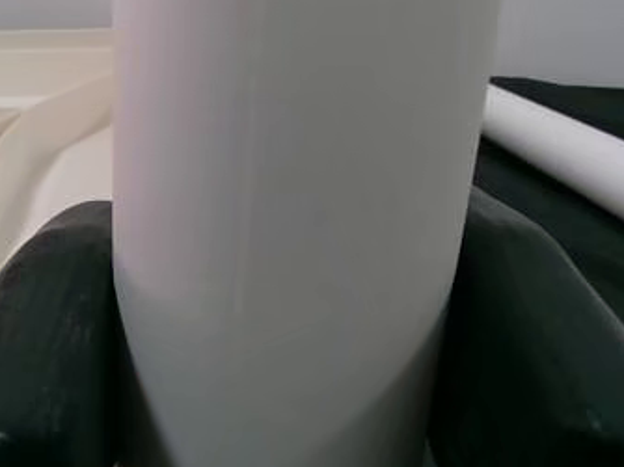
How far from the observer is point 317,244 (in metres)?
0.06

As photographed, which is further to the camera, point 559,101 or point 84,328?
point 559,101

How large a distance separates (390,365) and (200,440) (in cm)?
1.9

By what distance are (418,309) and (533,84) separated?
44.6cm

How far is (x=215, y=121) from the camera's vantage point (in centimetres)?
5.9

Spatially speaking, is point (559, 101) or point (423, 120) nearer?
point (423, 120)

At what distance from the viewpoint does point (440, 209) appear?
0.07m

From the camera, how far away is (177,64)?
5.9 centimetres

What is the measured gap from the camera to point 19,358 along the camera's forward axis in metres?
0.06

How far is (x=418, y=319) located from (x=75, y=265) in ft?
0.10

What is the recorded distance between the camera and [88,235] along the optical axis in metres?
0.07

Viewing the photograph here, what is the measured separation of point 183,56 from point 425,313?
32 mm

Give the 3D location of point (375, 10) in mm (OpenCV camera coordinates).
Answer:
(5, -17, 58)

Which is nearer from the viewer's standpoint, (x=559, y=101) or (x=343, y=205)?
(x=343, y=205)

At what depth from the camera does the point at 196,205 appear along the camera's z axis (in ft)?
0.20

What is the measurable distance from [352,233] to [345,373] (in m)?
0.01

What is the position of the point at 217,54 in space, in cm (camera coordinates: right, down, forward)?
(-0.8, -1.4, 5.8)

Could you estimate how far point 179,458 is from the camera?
0.07 metres

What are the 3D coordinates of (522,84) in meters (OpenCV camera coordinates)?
(0.130, -0.095, 0.484)

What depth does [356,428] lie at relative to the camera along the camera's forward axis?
7.1 cm

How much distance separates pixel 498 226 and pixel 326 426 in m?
0.03
